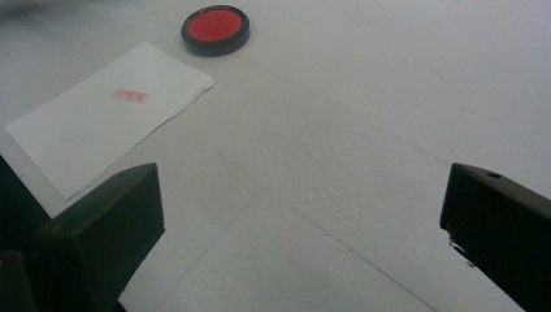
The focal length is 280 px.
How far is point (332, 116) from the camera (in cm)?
22.7
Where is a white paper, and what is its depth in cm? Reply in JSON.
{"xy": [76, 134], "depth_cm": 23.2}
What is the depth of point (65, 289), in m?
0.055
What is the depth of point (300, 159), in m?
0.207
